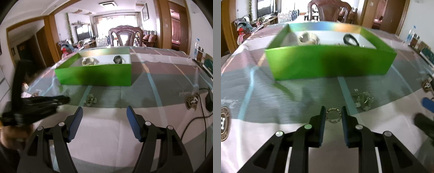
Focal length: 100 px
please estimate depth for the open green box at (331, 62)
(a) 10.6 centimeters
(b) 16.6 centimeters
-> (b) 16.6 centimeters
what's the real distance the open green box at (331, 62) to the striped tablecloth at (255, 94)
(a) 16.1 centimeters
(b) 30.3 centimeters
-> (a) 16.1 centimeters
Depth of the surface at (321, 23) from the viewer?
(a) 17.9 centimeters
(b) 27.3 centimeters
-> (b) 27.3 centimeters
